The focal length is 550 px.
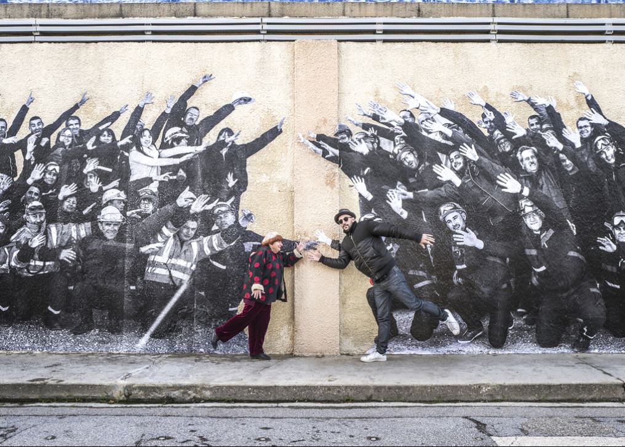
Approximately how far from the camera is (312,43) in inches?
279

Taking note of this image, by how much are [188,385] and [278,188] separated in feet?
9.11

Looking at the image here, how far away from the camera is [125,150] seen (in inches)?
281

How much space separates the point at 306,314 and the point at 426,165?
2.41m

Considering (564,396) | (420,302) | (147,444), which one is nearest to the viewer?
(147,444)

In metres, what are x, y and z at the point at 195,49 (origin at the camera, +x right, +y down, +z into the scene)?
(-1.54, -2.28, 7.22)

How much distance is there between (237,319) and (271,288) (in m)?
0.54

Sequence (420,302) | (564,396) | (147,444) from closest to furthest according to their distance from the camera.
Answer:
(147,444) < (564,396) < (420,302)

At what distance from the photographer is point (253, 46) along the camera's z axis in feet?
23.6

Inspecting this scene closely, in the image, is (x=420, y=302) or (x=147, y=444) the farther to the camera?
(x=420, y=302)

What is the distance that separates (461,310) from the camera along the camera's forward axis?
22.3 feet

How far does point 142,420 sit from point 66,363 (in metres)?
2.26

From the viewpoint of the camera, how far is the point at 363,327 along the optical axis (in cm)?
684

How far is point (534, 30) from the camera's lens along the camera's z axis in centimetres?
717

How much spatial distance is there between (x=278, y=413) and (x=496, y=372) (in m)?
2.38

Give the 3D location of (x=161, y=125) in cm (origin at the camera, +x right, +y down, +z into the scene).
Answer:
(-196, -127, 716)

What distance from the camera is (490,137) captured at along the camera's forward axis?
7.04 metres

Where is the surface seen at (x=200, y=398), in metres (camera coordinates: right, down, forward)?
(-1.05, 1.64, 5.17)

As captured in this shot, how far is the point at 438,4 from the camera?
286 inches

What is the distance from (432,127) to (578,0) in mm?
2714

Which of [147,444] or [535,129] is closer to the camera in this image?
[147,444]

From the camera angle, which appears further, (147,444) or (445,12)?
(445,12)

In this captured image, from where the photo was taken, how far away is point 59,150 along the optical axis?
718 cm
